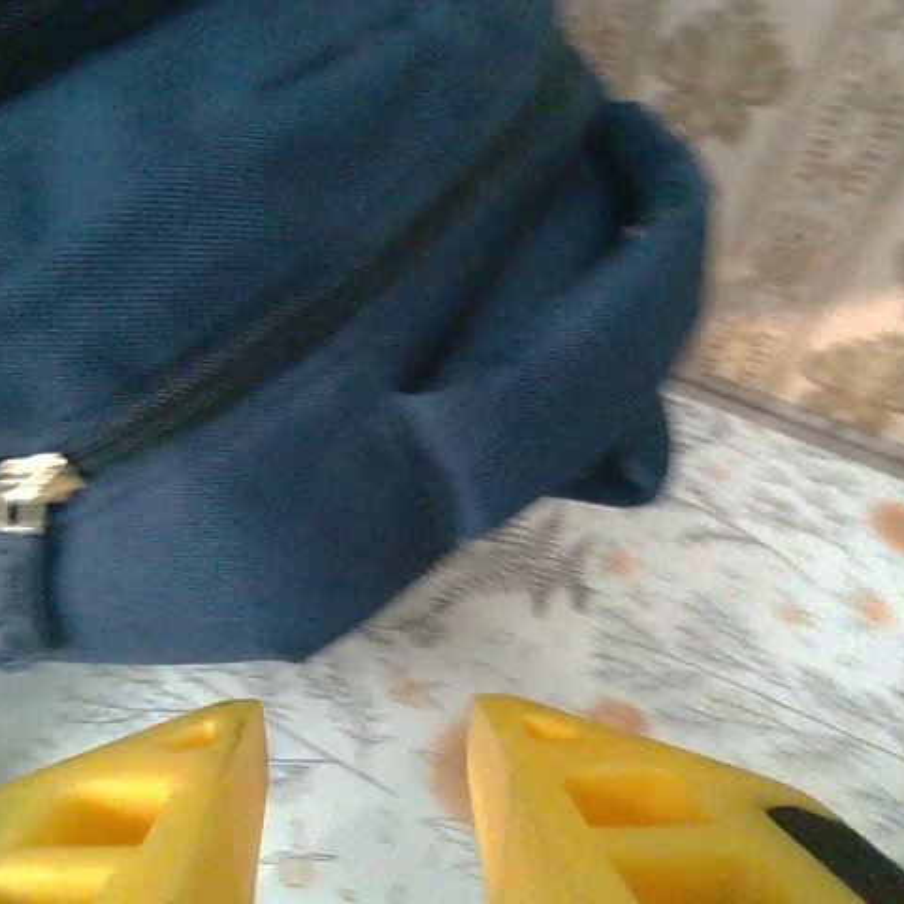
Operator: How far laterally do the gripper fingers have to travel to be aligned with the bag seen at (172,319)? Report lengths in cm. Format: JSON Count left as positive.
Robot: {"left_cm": 3.1}
